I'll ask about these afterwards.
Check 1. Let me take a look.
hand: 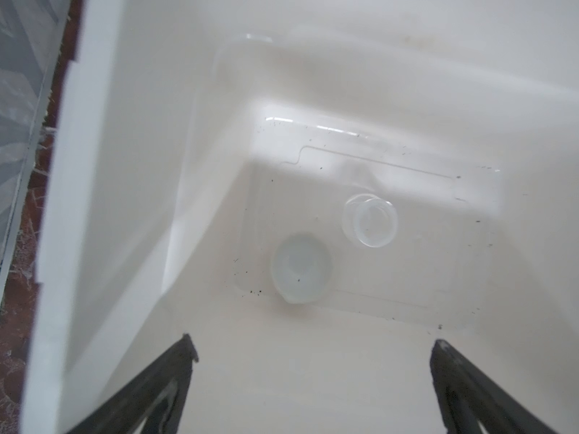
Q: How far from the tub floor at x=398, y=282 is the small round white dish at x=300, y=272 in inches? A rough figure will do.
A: 4 in
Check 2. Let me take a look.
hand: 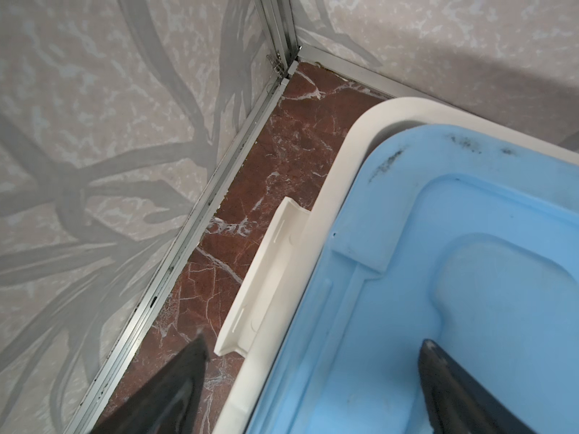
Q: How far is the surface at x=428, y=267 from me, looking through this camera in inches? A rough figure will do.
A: 4 in
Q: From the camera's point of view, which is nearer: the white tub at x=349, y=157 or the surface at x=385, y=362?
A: The surface at x=385, y=362
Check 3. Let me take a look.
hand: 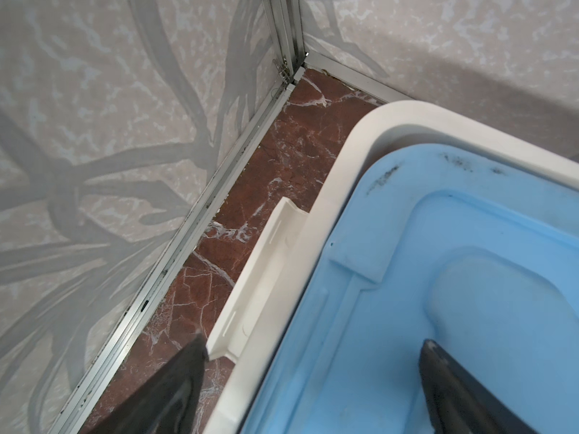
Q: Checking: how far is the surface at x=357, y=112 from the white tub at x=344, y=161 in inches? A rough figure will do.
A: 8 in
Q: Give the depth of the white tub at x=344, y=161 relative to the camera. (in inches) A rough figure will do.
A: 5 in
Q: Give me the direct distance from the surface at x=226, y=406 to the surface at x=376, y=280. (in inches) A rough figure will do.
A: 4 in
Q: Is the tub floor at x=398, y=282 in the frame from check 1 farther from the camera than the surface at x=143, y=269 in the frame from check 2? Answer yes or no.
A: No
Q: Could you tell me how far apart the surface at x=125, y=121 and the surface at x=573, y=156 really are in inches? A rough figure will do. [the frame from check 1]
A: 12 in
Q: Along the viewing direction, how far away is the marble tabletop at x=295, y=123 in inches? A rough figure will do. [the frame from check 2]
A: 13 in
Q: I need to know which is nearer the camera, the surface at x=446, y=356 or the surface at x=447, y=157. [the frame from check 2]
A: The surface at x=446, y=356
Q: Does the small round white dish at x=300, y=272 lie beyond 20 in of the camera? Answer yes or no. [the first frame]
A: No
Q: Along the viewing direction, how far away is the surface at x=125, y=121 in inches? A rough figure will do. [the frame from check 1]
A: 4 in
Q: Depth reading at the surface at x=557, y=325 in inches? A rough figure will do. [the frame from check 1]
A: 7 in
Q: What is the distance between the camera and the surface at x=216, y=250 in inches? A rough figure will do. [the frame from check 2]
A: 12 in
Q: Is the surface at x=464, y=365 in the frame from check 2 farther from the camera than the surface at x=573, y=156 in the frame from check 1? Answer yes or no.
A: No
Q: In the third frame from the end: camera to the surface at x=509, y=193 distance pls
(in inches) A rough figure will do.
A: 10 in
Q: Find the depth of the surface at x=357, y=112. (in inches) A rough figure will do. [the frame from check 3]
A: 12 in
